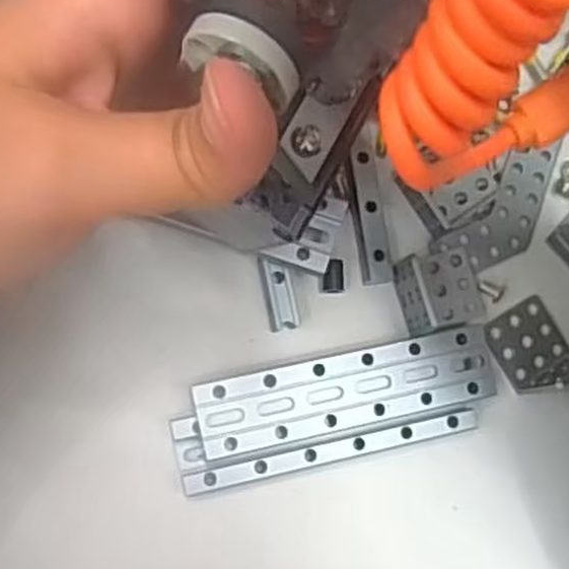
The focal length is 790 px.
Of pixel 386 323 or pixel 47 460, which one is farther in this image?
pixel 386 323

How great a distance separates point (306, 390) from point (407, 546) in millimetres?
61

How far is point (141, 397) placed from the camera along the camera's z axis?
24.5cm

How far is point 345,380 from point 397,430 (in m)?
0.02

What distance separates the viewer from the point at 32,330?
240mm

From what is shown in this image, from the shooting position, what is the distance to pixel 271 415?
23.8cm

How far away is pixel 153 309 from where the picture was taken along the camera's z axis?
24.9 centimetres

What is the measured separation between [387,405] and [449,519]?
0.147ft

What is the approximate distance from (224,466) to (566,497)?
0.12 m

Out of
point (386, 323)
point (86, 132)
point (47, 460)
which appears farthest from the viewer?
point (386, 323)

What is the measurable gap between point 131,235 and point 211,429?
65 mm

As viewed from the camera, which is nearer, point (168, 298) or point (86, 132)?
point (86, 132)

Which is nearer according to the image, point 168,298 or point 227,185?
point 227,185

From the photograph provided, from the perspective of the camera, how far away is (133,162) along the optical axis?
0.15 metres

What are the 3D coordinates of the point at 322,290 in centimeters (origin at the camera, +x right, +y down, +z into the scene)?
(1.2, 0.3, 25.9)

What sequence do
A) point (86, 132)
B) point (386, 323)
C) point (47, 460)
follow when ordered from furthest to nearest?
1. point (386, 323)
2. point (47, 460)
3. point (86, 132)

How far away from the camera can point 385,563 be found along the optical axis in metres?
0.24

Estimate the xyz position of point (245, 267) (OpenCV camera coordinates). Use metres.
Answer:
(-0.012, -0.005, 0.253)

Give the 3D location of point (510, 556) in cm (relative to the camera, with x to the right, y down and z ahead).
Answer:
(7.5, 9.0, 25.8)

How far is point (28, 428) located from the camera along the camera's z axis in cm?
23.5

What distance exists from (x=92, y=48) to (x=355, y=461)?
146mm

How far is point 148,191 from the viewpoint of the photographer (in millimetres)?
155

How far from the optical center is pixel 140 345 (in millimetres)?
247
